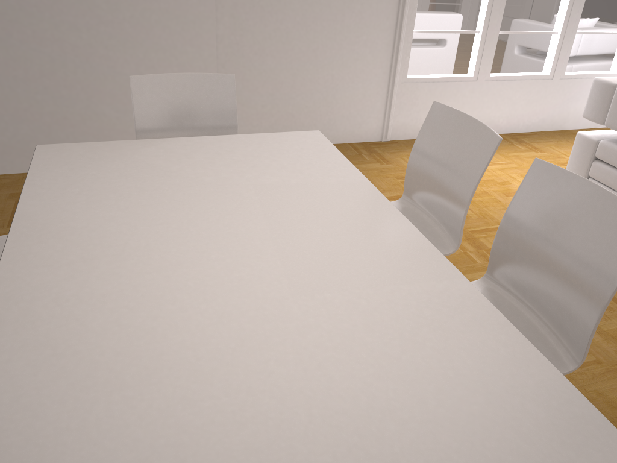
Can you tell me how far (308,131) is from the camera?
247 centimetres

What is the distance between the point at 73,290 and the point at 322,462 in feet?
2.49

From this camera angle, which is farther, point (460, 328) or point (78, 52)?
point (78, 52)

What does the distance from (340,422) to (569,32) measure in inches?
185

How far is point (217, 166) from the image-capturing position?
2052 millimetres

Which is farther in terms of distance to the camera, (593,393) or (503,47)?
(503,47)

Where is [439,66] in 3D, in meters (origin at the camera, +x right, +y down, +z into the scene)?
(1.09, -1.28, 4.46)

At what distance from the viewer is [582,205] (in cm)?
160

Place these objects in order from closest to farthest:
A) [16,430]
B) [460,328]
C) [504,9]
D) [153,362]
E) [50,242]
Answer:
[16,430] → [153,362] → [460,328] → [50,242] → [504,9]

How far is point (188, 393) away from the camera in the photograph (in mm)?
1051

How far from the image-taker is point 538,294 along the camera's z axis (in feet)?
5.67

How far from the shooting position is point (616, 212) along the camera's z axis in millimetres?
1500

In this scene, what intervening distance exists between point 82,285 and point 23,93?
8.39 ft

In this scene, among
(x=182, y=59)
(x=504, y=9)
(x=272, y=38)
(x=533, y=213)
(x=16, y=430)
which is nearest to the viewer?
(x=16, y=430)

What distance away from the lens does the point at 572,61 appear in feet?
15.9

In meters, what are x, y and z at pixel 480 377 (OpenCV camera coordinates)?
(0.37, 0.33, 1.14)

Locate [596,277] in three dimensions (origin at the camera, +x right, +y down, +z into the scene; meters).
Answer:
(0.81, 0.16, 1.50)

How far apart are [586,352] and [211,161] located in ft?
4.72

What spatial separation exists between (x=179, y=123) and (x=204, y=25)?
1.31 meters

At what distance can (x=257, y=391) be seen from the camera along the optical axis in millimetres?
1067

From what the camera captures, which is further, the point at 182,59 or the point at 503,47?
the point at 503,47

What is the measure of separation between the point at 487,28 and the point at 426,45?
532 mm

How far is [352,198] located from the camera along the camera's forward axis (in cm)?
188
